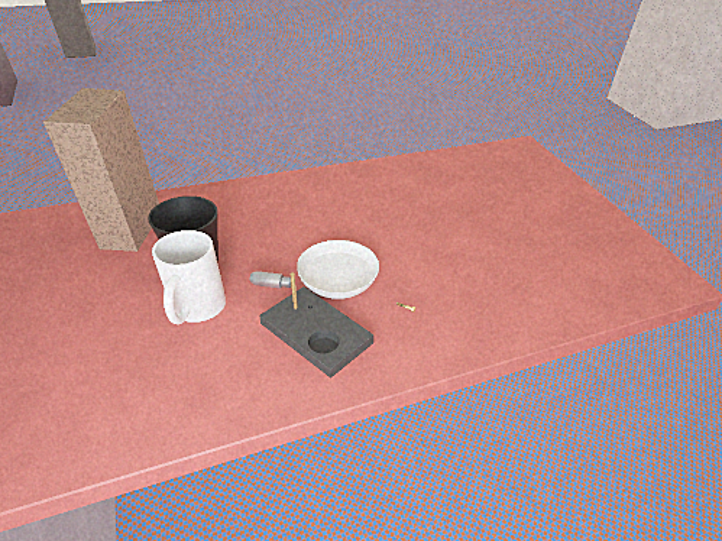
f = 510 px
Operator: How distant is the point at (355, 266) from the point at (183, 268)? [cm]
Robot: 23.0cm.
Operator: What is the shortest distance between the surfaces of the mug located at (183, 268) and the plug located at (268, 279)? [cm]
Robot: 3.6cm.
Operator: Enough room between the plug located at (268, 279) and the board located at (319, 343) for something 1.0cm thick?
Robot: Yes.
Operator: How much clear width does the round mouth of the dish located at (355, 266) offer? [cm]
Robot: 10.7cm.
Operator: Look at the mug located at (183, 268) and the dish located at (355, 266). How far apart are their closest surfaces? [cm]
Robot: 9.5cm.
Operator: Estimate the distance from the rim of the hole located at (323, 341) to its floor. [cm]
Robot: 1.4cm.
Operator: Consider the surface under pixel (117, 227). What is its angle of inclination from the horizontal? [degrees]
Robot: 90°.
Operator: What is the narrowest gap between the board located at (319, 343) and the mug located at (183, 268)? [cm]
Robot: 5.6cm.
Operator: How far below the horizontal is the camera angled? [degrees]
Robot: 41°.
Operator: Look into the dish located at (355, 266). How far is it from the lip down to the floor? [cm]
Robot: 1.6cm.
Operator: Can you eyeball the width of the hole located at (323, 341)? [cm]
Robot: 3.6cm.
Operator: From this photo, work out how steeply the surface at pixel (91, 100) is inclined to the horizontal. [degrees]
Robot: 0°.
